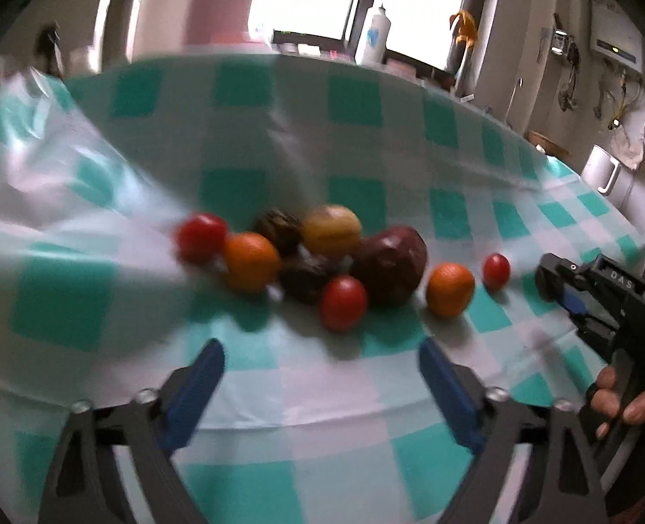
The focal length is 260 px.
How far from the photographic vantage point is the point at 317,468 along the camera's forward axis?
107mm

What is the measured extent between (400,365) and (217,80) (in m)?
0.28

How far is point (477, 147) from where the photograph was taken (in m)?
0.29

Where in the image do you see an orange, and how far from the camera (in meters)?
(250,262), 0.168 meters

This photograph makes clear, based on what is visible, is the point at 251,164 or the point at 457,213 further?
the point at 457,213

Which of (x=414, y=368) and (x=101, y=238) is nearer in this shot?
(x=101, y=238)

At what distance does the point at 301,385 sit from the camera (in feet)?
0.47

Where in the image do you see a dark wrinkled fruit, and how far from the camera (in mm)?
(305, 278), 176 mm

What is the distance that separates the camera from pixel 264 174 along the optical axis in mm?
214

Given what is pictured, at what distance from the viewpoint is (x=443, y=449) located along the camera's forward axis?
0.12 metres

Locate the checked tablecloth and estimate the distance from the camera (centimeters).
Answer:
[349, 100], 23.1 centimeters

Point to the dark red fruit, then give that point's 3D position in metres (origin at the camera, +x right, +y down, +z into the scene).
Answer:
(390,265), at (0.046, 0.002, 0.174)

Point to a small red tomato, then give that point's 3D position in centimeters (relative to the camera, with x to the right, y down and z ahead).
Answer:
(495, 270), at (18.2, 0.7, 23.5)

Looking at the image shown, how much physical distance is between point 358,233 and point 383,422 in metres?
0.14

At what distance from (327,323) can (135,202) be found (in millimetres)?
173

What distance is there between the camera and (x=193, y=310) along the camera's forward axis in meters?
0.16

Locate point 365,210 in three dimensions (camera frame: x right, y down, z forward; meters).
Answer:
(0.040, -0.048, 0.243)

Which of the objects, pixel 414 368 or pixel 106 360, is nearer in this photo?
pixel 106 360

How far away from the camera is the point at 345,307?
0.17 metres

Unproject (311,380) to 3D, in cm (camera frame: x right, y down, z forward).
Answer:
(-0.7, 7.1, 14.7)

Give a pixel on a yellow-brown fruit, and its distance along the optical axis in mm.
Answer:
[333,229], 195 mm

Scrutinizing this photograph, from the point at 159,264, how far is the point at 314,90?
0.21 metres

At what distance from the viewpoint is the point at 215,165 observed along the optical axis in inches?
7.91
